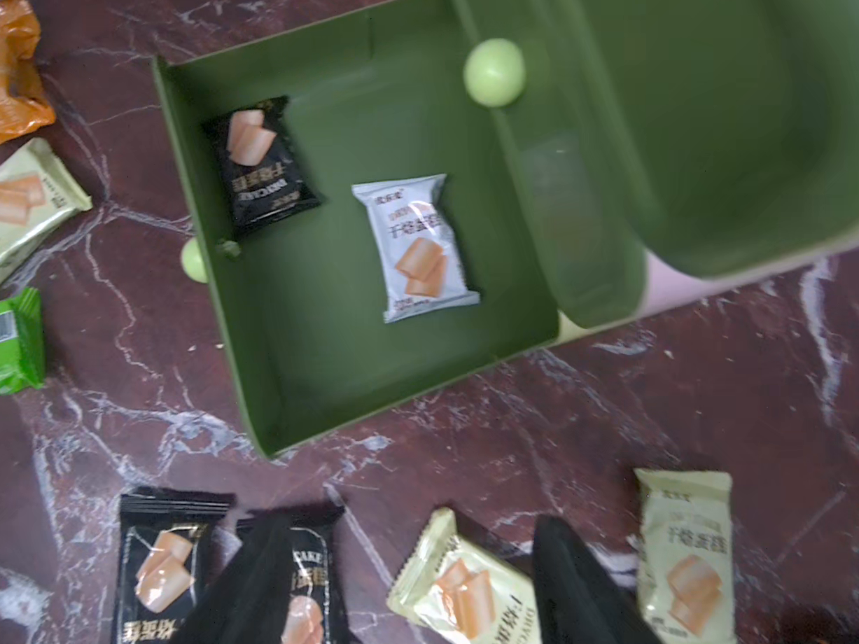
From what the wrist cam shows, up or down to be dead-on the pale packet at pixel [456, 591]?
down
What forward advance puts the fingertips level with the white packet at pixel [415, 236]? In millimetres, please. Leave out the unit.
187
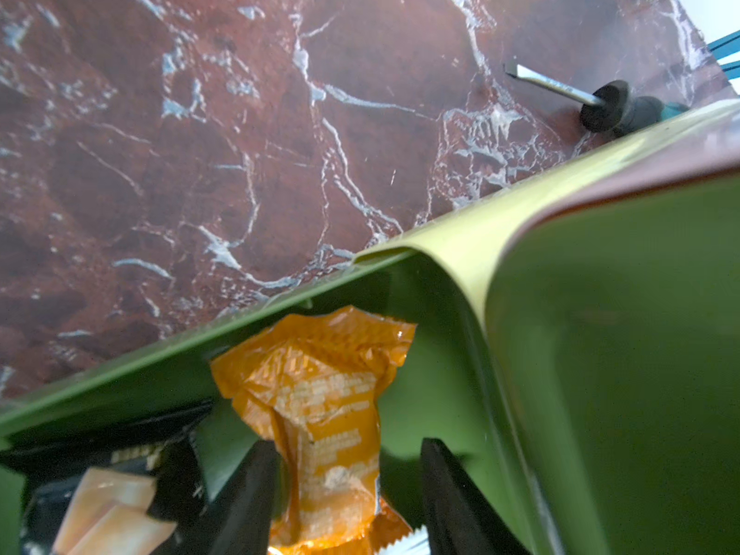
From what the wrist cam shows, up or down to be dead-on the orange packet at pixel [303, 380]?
up
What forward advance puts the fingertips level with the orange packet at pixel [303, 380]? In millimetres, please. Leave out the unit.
11
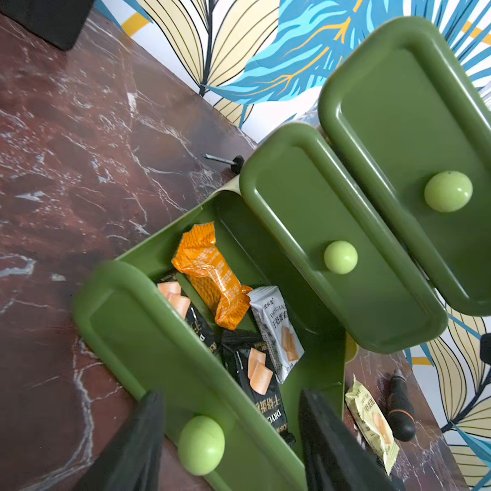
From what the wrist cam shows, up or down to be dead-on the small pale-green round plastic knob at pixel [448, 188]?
up
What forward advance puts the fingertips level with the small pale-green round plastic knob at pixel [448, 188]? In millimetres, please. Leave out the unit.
101
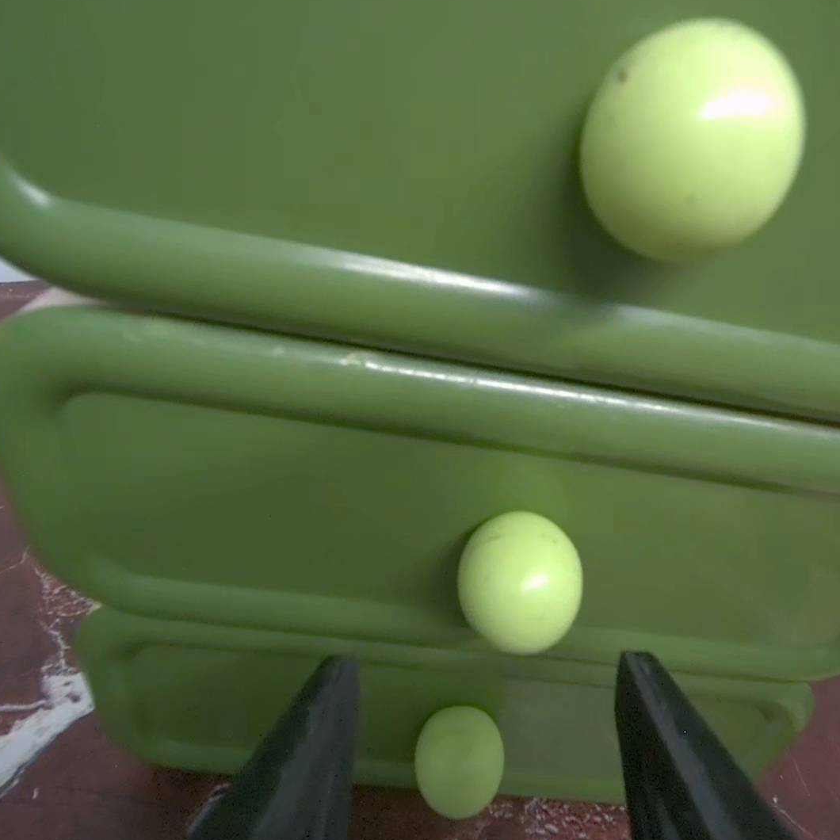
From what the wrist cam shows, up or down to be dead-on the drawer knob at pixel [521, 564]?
up
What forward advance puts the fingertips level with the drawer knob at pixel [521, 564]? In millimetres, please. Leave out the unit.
6
